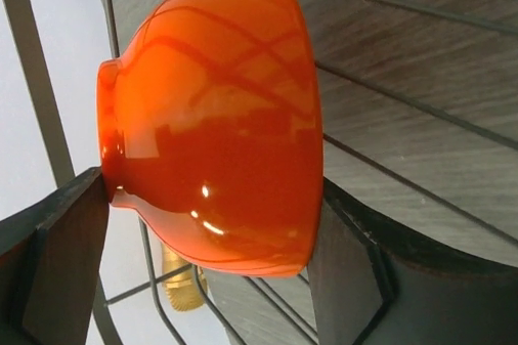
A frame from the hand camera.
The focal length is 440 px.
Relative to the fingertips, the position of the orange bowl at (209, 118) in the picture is higher.
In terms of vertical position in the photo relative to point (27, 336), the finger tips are further up.
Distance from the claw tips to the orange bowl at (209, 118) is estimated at 4.4 cm.
